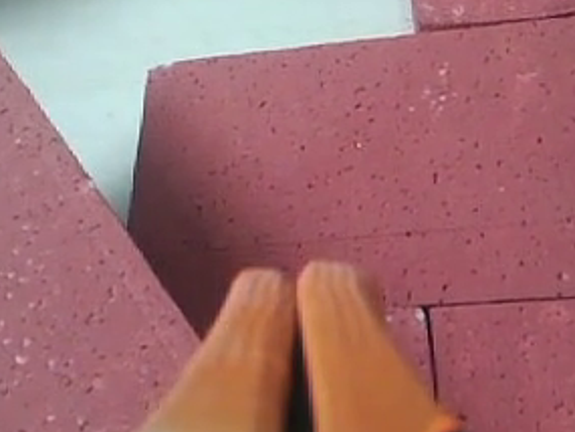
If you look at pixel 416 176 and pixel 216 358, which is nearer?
pixel 216 358

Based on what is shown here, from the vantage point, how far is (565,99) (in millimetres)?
368

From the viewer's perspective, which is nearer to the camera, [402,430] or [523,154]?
[402,430]

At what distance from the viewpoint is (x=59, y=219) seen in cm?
32.7

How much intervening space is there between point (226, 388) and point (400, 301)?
25.8cm

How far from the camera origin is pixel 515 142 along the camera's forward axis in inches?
14.32

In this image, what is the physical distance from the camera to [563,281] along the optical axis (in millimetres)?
335

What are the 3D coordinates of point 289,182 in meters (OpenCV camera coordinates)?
(0.001, -0.013, 0.375)

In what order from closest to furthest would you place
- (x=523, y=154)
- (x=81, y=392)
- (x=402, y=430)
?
(x=402, y=430), (x=81, y=392), (x=523, y=154)

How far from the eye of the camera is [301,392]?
0.098 meters

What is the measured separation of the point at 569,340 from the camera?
325mm

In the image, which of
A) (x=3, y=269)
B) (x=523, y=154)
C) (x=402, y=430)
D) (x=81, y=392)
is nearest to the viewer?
(x=402, y=430)

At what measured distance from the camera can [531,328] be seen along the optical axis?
0.330m

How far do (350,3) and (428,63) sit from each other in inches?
4.00

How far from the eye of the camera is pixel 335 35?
0.469 m

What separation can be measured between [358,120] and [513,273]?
0.281ft

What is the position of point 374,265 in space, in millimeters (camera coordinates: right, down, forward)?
(30, 17, 352)

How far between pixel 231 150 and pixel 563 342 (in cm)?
14.2

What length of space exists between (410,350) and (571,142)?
0.098 m

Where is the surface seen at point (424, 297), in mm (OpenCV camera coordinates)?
(46, 27, 343)

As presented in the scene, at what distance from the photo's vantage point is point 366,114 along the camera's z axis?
15.08 inches

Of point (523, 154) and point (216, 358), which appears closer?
point (216, 358)
